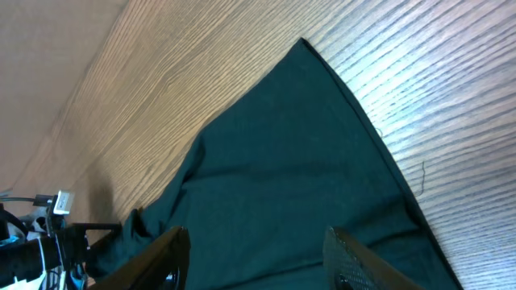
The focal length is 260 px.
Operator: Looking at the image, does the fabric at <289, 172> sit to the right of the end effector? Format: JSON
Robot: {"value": true}
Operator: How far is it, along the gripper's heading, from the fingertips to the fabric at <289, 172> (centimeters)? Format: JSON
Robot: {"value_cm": 19.0}
